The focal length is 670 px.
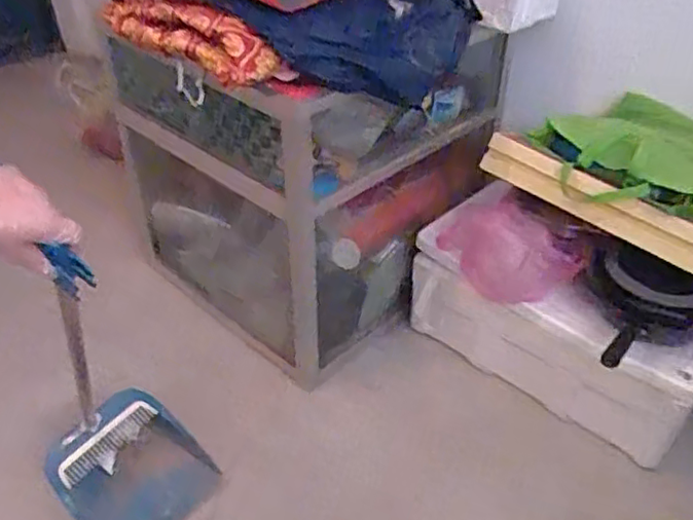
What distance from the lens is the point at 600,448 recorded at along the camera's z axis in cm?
146.3

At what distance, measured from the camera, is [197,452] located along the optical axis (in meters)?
1.384

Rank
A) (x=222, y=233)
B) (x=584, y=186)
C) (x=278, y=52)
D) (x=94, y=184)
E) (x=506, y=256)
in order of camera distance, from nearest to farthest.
(x=278, y=52) < (x=584, y=186) < (x=506, y=256) < (x=222, y=233) < (x=94, y=184)

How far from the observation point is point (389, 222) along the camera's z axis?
1.743m

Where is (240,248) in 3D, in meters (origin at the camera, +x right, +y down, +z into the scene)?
(-0.267, -0.030, 1.677)

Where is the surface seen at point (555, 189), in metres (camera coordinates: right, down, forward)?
(0.425, -0.143, 1.357)

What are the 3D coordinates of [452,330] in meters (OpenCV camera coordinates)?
(0.258, 0.171, 1.619)

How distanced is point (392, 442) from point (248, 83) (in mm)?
876

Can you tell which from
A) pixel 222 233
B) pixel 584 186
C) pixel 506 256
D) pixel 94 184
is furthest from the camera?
pixel 94 184

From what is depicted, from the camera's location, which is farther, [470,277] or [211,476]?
[470,277]

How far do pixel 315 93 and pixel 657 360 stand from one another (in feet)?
2.813

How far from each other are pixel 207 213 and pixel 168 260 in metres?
0.237

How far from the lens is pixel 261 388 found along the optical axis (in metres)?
1.668

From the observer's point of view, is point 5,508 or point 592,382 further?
point 592,382

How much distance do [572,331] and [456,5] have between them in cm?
74.3

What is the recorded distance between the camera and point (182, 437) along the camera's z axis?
1.381 meters

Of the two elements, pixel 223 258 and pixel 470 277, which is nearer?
pixel 470 277

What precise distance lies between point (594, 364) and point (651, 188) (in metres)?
0.398

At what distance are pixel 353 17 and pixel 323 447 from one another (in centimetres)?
95.6

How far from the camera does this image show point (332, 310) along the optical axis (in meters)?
1.792

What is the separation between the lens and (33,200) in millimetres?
641

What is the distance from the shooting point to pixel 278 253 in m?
1.606

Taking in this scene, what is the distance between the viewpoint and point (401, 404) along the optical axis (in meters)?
1.633
